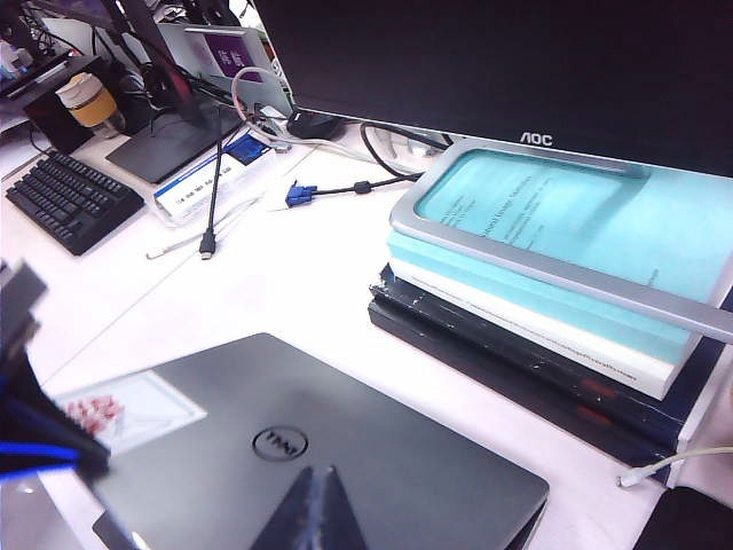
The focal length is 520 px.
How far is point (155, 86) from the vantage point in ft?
3.35

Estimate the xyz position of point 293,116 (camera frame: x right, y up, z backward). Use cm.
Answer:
(-12.9, 25.5, -84.6)

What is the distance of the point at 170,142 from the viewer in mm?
977

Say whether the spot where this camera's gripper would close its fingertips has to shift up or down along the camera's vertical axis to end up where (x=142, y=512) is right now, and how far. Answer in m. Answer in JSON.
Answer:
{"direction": "down", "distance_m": 0.099}

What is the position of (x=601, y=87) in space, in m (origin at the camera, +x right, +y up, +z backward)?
(0.133, 0.108, -0.305)

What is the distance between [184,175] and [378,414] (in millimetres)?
580

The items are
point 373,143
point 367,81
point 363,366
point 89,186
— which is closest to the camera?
point 367,81

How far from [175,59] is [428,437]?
92.8 centimetres

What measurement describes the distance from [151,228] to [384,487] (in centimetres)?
61.0

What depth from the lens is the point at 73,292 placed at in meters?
0.74

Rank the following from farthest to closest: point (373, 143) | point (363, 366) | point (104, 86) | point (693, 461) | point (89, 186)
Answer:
point (104, 86) > point (89, 186) > point (373, 143) > point (363, 366) > point (693, 461)

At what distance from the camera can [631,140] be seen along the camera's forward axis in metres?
0.32

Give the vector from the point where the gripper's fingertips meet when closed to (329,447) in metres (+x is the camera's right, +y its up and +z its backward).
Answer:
(-0.023, -0.089, -0.282)

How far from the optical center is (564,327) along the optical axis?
0.39 m

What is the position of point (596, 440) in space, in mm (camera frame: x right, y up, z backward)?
(164, -123, -386)

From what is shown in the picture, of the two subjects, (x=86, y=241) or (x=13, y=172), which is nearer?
(x=86, y=241)

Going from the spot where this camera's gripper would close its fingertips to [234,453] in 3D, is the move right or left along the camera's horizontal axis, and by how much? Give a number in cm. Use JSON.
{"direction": "left", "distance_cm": 8.6}

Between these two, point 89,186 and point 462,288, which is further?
point 89,186

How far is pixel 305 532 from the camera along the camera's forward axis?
0.275 ft

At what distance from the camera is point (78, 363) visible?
0.63 metres

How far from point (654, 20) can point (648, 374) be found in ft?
0.71

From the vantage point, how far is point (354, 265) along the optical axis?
23.98 inches

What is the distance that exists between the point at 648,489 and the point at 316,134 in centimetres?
65.1

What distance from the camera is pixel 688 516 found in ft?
1.12

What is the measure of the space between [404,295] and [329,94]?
0.648 ft

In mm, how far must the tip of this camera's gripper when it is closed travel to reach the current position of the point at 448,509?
266

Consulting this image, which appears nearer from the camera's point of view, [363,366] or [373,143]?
[363,366]
